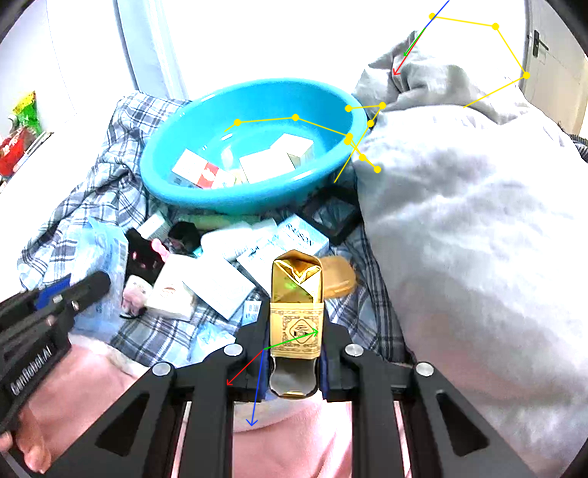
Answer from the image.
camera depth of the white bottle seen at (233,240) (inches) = 9.9
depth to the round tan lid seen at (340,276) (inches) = 8.5
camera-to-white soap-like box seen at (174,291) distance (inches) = 9.0
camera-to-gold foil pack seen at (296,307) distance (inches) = 3.4
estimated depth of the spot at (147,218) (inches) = 12.0
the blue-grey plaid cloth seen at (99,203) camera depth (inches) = 10.9
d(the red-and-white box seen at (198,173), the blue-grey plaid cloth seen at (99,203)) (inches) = 7.6
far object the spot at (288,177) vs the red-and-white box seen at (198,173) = red-and-white box seen at (198,173)
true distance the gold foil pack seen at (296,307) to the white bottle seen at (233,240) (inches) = 7.1
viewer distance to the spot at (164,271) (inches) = 9.7
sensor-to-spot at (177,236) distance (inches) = 10.4
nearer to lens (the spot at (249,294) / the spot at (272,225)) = spot at (249,294)
